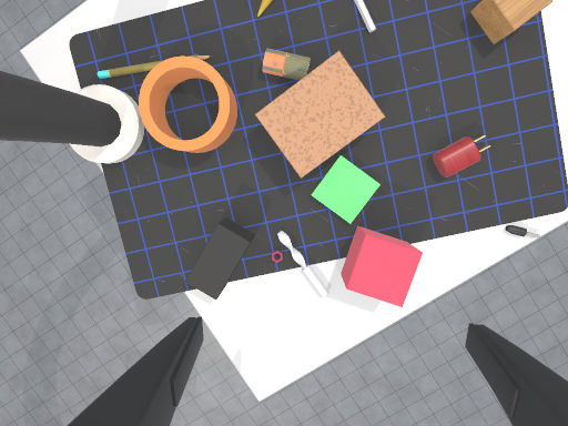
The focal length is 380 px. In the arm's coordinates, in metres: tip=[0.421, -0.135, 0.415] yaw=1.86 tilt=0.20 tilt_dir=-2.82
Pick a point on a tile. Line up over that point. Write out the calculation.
Tile: at (345, 189)
Where the gripper would land: (310, 211)
Error right in the image: about 0.040 m
Error up in the image: about 0.029 m
Image right, in the arm's axes = (cos(yaw), sin(yaw)) = (cos(1.86), sin(1.86)) = (-0.285, 0.958)
Image up, in the arm's axes = (-sin(yaw), cos(yaw)) = (-0.958, -0.285)
Move = error right * image right + error up * image up = 0.040 * (-0.285, 0.958) + 0.029 * (-0.958, -0.285) = (-0.039, 0.030) m
Goal = tip + move = (0.421, -0.135) + (-0.039, 0.030) = (0.382, -0.105) m
Distance to move = sqrt((-0.039)^2 + 0.030^2) = 0.049 m
Already lined up (within 0.02 m)? 0.049 >= 0.02, so no
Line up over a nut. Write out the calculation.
Nut: at (276, 260)
Where the gripper would land: (310, 211)
Error right in the image: about -0.040 m
Error up in the image: about -0.058 m
Image right, in the arm's axes = (cos(yaw), sin(yaw)) = (cos(1.86), sin(1.86)) = (-0.285, 0.958)
Image up, in the arm's axes = (-sin(yaw), cos(yaw)) = (-0.958, -0.285)
Move = error right * image right + error up * image up = -0.040 * (-0.285, 0.958) + (-0.058) * (-0.958, -0.285) = (0.067, -0.022) m
Goal = tip + move = (0.421, -0.135) + (0.067, -0.022) = (0.488, -0.157) m
Distance to move = sqrt(0.067^2 + (-0.022)^2) = 0.071 m
Already lined up (within 0.02 m)? 0.071 >= 0.02, so no
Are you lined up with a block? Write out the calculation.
Block: at (379, 266)
Where the gripper would land: (310, 211)
Error right in the image: about 0.073 m
Error up in the image: about -0.050 m
Image right, in the arm's axes = (cos(yaw), sin(yaw)) = (cos(1.86), sin(1.86)) = (-0.285, 0.958)
Image up, in the arm's axes = (-sin(yaw), cos(yaw)) = (-0.958, -0.285)
Move = error right * image right + error up * image up = 0.073 * (-0.285, 0.958) + (-0.050) * (-0.958, -0.285) = (0.027, 0.084) m
Goal = tip + move = (0.421, -0.135) + (0.027, 0.084) = (0.448, -0.051) m
Distance to move = sqrt(0.027^2 + 0.084^2) = 0.088 m
Lined up (within 0.02 m)? 0.088 >= 0.02, so no
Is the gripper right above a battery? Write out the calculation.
Battery: at (285, 64)
Where the gripper would land: (310, 211)
Error right in the image: about -0.030 m
Error up in the image: about 0.164 m
Image right, in the arm's axes = (cos(yaw), sin(yaw)) = (cos(1.86), sin(1.86)) = (-0.285, 0.958)
Image up, in the arm's axes = (-sin(yaw), cos(yaw)) = (-0.958, -0.285)
Move = error right * image right + error up * image up = -0.030 * (-0.285, 0.958) + 0.164 * (-0.958, -0.285) = (-0.149, -0.075) m
Goal = tip + move = (0.421, -0.135) + (-0.149, -0.075) = (0.272, -0.210) m
Distance to move = sqrt((-0.149)^2 + (-0.075)^2) = 0.167 m
Lined up (within 0.02 m)? 0.167 >= 0.02, so no
